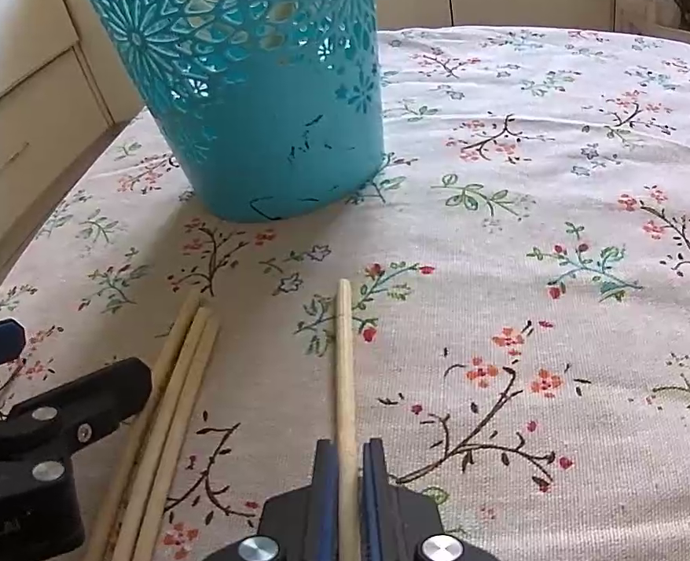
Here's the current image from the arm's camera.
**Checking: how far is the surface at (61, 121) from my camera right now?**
Estimated at 122.7 centimetres.

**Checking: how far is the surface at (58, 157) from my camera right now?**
Estimated at 124.6 centimetres.

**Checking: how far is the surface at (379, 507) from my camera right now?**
Estimated at 8.9 centimetres.

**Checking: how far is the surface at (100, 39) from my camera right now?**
Estimated at 119.0 centimetres.

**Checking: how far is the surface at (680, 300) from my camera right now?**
Estimated at 14.2 centimetres.

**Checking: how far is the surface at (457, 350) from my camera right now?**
Estimated at 14.8 centimetres.

